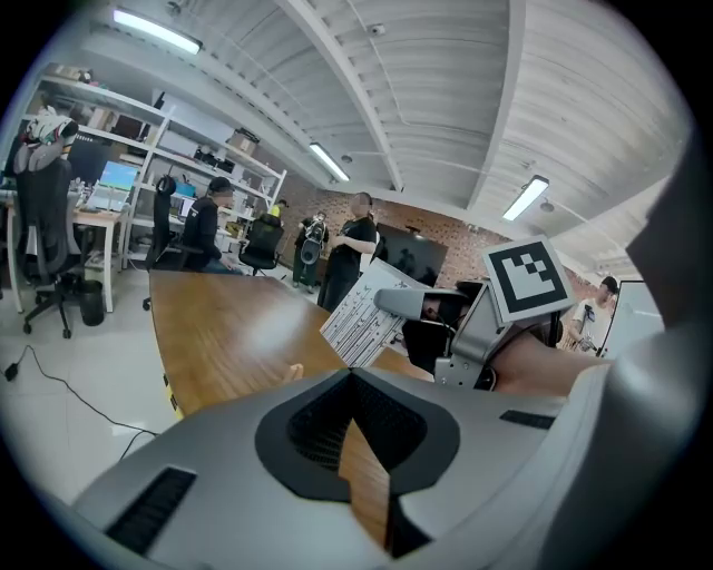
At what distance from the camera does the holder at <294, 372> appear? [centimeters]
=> about 26 cm
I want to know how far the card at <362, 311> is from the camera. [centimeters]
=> about 23 cm
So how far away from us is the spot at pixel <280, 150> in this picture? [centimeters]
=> about 274 cm
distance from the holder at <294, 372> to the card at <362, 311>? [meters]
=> about 0.16 m
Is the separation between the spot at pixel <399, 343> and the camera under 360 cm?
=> yes
